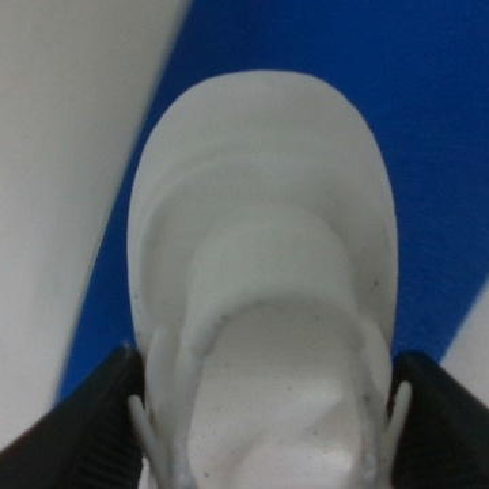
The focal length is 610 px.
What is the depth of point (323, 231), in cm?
14.2
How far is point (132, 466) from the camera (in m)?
0.109
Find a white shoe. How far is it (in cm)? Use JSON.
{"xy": [262, 230], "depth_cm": 13.6}
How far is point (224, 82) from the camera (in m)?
0.155
